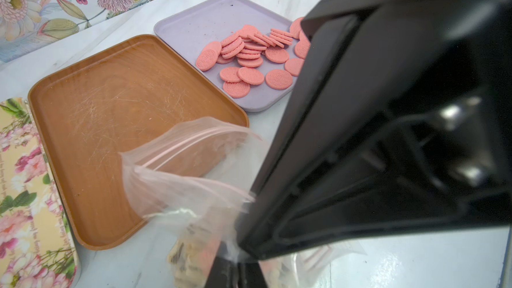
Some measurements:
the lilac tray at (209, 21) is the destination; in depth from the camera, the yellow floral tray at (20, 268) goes farther
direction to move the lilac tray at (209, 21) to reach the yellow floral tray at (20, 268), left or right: left
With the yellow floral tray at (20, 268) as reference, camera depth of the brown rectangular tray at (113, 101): farther.
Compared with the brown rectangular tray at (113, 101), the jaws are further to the right in the image.
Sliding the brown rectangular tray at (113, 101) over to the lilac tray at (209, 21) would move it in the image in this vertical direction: up.
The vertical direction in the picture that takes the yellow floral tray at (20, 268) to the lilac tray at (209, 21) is up.
